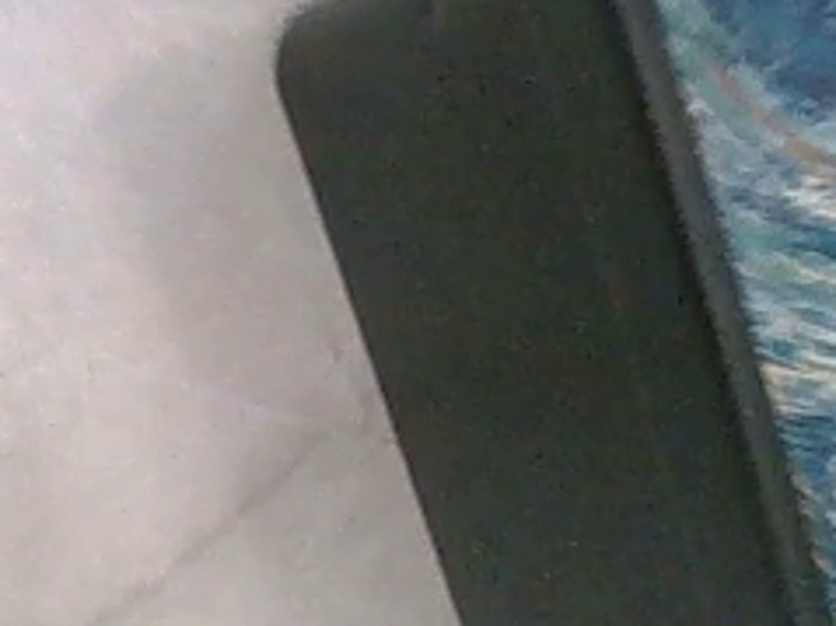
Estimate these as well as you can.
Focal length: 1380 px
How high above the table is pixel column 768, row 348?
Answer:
Approx. 0.085 m
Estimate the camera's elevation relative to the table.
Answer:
Approx. 0.193 m
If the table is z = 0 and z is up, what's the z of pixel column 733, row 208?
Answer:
Approx. 0.085 m
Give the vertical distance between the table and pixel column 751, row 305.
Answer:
Approx. 0.085 m
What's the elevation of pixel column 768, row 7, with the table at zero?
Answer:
Approx. 0.085 m
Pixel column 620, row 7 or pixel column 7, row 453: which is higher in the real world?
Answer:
Pixel column 620, row 7
